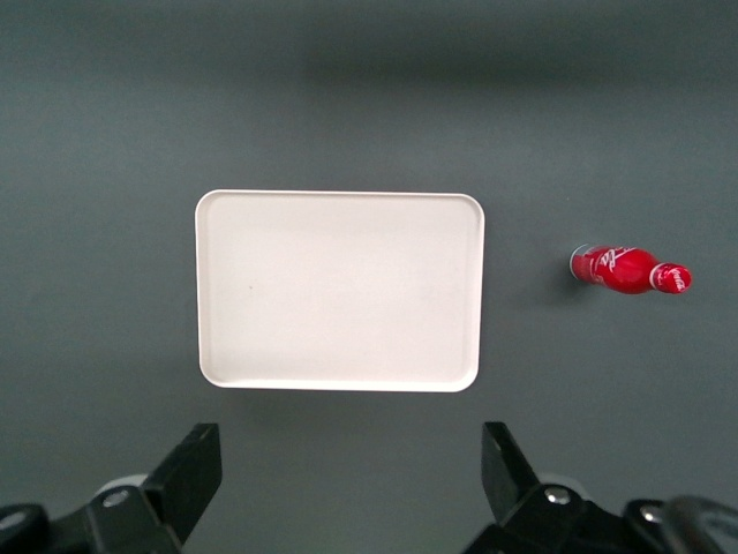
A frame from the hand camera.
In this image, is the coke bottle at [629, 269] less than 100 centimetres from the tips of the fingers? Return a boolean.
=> true
